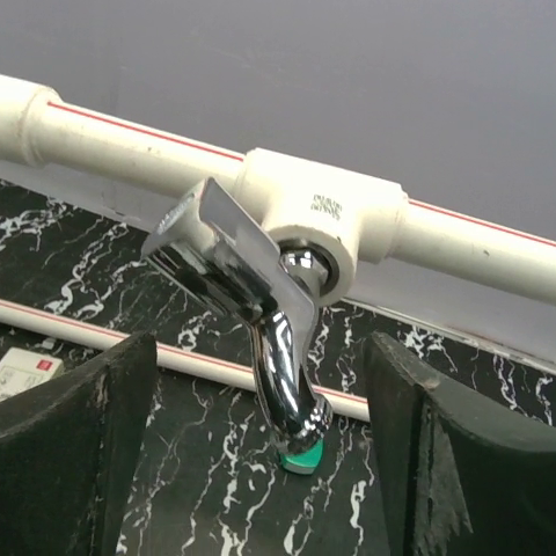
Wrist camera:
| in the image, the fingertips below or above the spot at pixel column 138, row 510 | above |
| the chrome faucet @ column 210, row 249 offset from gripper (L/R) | 0.01 metres left |
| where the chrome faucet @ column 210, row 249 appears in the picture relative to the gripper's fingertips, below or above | above |
